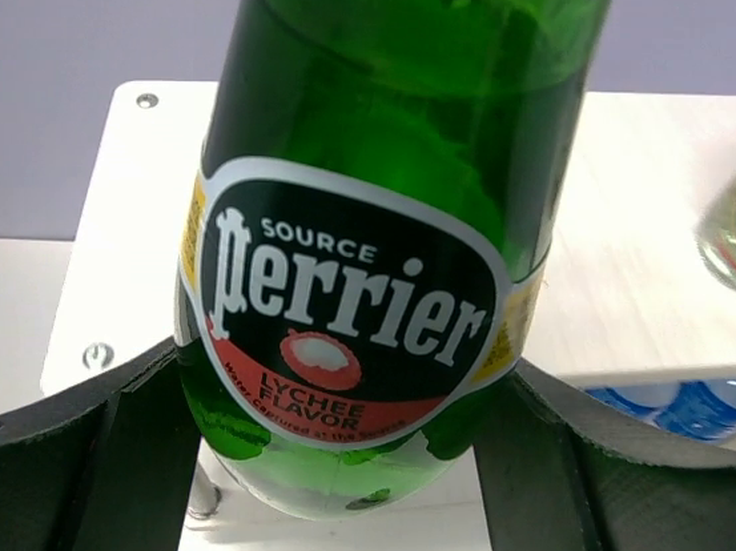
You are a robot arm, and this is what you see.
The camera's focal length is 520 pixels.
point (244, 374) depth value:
89 mm
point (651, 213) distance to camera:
289 mm
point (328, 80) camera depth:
70 mm
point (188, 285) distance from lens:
93 mm
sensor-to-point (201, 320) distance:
91 mm
